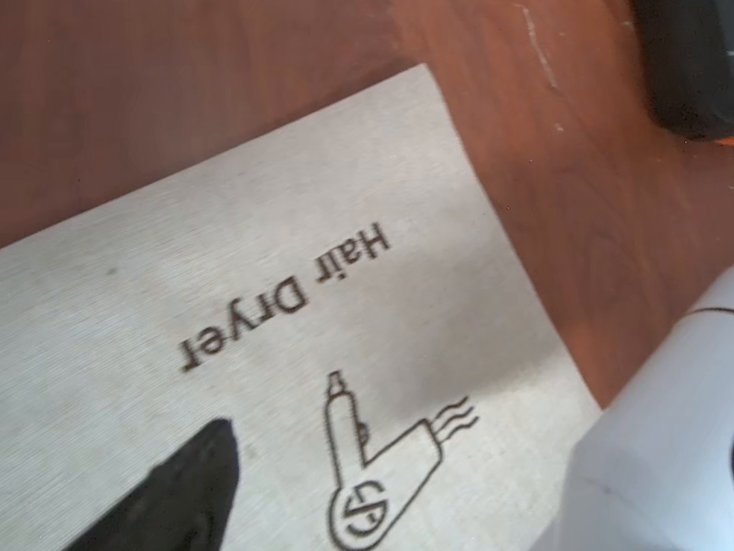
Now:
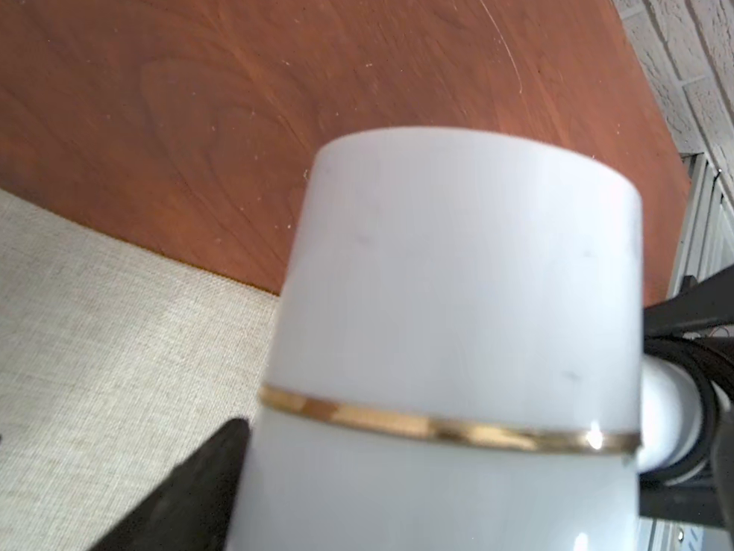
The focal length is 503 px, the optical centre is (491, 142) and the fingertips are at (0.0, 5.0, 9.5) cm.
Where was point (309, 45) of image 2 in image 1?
[679, 261]
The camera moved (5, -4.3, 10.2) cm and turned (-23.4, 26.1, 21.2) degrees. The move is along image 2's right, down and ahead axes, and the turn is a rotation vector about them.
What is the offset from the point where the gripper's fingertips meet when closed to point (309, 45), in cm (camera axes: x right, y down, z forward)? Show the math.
Same point in image 1: (679, 261)
Lens distortion: small
Corrected for the turn = (679, 261) rotated by (23.4, -26.1, -21.2) degrees = (434, 22)
Disparity in x = 434 - 309 = 125 px
Pixels from centre = 434 - 491 = -57 px
Depth = (focal length * move right - pixels from centre * move ahead) / disparity = (503 * 5 - (-57) * 10.2) / 125 = (2515 - (-581.4)) / 125 = 3096.4 / 125 = 24.8 cm
Right of the camera: about -9.0 cm
Down from the camera: about -4.5 cm
Offset = (right, down, depth) - fingertips = (-9.0, -4.5, 24.8) - (0.0, 5.0, 9.5) = (-9.0, -9.5, 15.3) cm
Between the fingers? no
